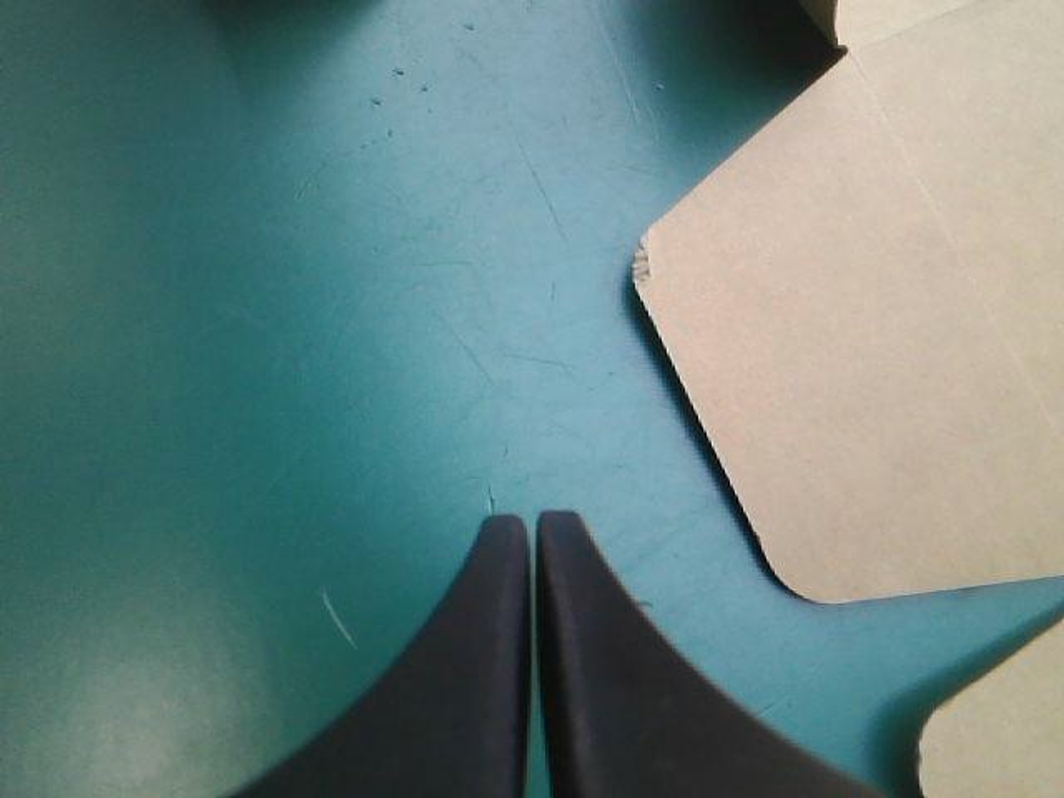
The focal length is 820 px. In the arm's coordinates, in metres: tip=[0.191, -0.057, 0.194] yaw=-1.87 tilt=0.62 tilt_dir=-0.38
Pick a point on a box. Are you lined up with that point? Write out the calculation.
Box: at (866, 381)
Spot straight below the gripper: (508, 575)
Error right in the picture ≈ 0.116 m
Error up in the picture ≈ 0.058 m
Picture right, in the arm's axes = (cos(yaw), sin(yaw)) = (cos(-1.87), sin(-1.87)) = (-0.295, -0.956)
Picture up, in the arm's axes = (-sin(yaw), cos(yaw)) = (0.956, -0.295)
Move = error right · picture right + error up · picture up = 0.116 · (-0.295, -0.956) + 0.058 · (0.956, -0.295) = (0.021, -0.128) m
Goal = tip + move = (0.191, -0.057) + (0.021, -0.128) = (0.212, -0.185) m
Length of the move = √(0.021² + (-0.128)²) = 0.130 m
Lined up (within 0.02 m)? 0.130 ≥ 0.02, so no
